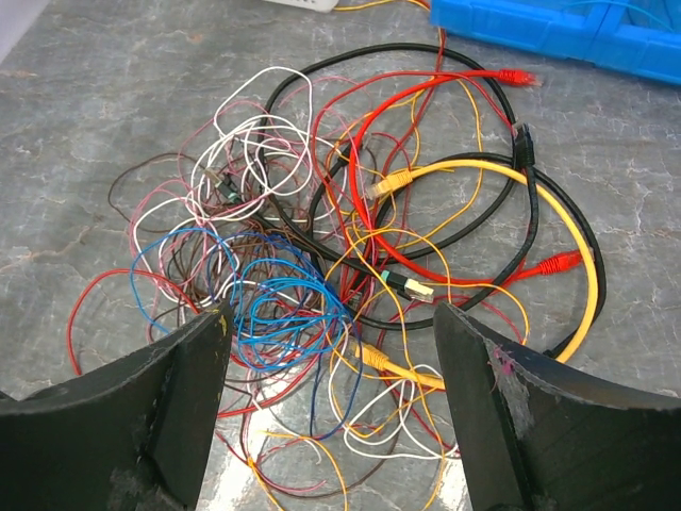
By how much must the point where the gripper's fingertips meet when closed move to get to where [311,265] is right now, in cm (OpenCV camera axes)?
(-2.1, -1.3, 20.7)

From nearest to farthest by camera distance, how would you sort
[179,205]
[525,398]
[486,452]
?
[525,398]
[486,452]
[179,205]

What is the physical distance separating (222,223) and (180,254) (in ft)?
0.17

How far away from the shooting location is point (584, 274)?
0.34 metres

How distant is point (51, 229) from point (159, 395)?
17.82 inches

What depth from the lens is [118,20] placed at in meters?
0.55

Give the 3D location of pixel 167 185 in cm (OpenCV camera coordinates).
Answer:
(-18.1, -7.5, 43.9)

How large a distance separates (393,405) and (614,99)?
0.35 m

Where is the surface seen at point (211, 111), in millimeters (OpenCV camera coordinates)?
(-143, -163, 465)

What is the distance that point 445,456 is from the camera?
311 millimetres

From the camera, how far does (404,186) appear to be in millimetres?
387

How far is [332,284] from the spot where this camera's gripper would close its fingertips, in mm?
212

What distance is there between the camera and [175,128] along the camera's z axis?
46.5 centimetres

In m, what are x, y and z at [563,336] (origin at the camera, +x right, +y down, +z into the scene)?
(0.178, 0.064, 0.327)

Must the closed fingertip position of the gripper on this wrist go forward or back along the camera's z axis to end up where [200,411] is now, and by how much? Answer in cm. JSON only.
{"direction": "back", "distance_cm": 3.6}

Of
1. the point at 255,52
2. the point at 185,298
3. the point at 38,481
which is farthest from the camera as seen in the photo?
the point at 255,52

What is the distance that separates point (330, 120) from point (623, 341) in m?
0.33

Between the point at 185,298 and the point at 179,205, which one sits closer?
the point at 185,298

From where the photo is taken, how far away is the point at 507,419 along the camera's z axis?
3.43 inches

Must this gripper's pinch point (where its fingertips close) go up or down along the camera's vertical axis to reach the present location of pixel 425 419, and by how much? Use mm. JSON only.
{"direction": "down", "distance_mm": 106}

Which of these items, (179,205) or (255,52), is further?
(255,52)

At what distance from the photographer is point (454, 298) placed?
34.9cm

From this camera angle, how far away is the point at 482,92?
0.41 metres

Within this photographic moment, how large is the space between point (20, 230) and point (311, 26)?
40.0 cm

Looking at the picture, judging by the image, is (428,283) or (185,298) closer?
(428,283)

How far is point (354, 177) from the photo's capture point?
36.6 cm

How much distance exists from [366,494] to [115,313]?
0.28 metres
